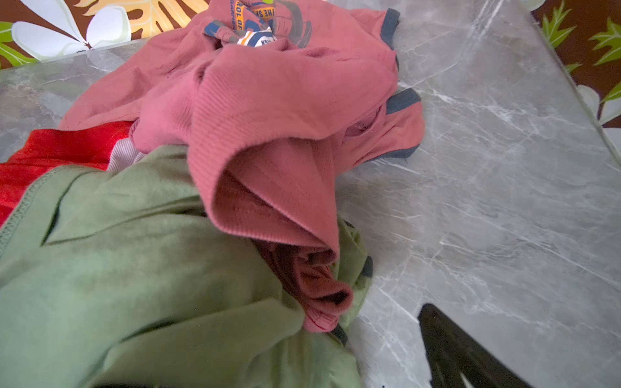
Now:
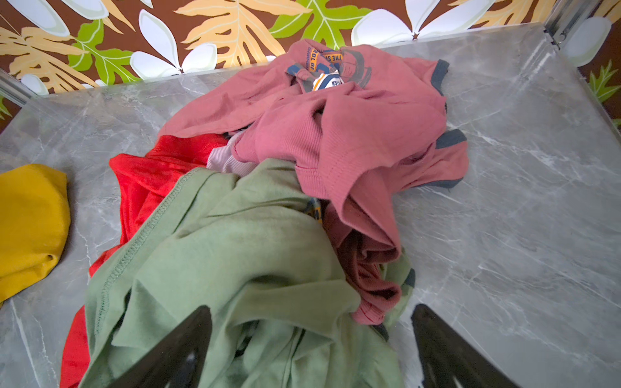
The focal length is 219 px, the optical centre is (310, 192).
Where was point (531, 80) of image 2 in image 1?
[486, 28]
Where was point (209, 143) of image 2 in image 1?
[116, 134]
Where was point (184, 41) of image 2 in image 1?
[79, 4]
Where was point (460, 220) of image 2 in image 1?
[419, 192]
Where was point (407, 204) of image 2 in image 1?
[362, 182]
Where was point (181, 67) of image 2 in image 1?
[87, 40]
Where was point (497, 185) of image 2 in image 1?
[456, 149]
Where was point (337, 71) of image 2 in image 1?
[269, 28]
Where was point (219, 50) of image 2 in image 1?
[130, 15]
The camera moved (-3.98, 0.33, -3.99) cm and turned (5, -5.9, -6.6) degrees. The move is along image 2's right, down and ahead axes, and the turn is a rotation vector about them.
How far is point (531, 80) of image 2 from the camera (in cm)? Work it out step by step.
In image 1: (486, 28)
Lens distortion: small, but non-square pixels can throw off triangulation
Depth ≈ 30.6 cm
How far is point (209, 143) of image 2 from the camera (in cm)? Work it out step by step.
In image 1: (116, 134)
Lens distortion: small
Without the rotation = (116, 134) rotated by (-5, 5.9, 6.6) degrees = (162, 139)
Disparity in x = 162 − 209 = -47 px
Pixels from centre = 162 − 310 = -148 px
Depth = (focal length × move right − pixels from centre × move ahead) ÷ disparity = (219 × (-3.98) − (-148) × (-3.99)) ÷ (-47) = (-871.62 − 590.52) ÷ (-47) = -1462.14 ÷ (-47) = 31.1 cm
